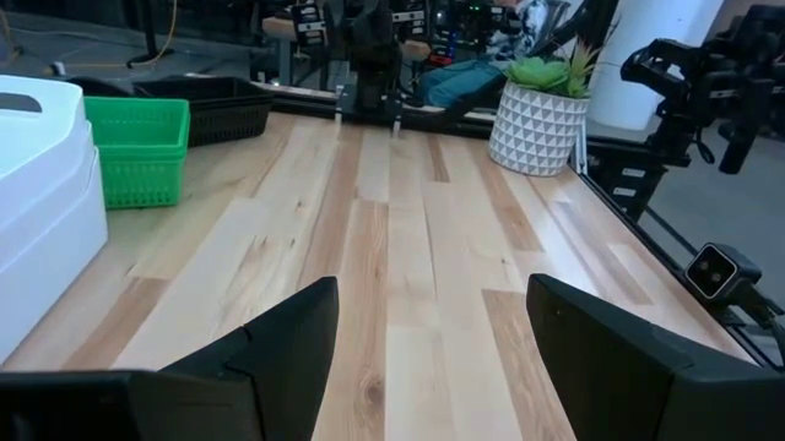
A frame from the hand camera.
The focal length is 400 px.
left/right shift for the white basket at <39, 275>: Left 254 mm
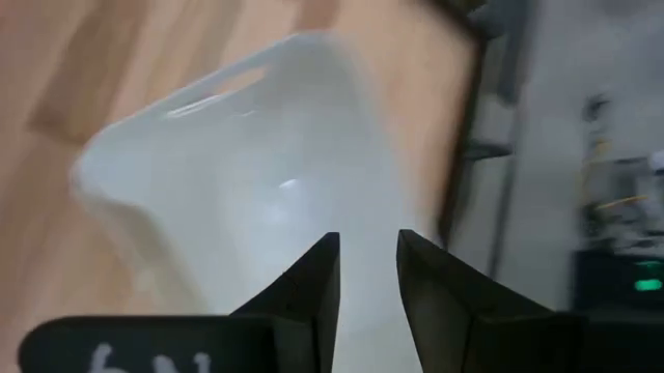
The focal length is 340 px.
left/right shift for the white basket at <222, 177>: Left 97 mm
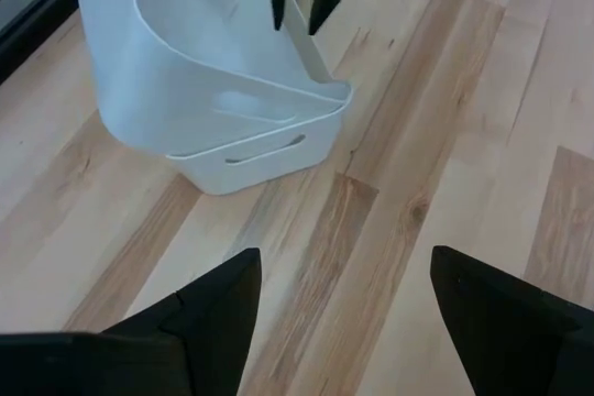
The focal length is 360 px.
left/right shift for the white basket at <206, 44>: Left 106 mm
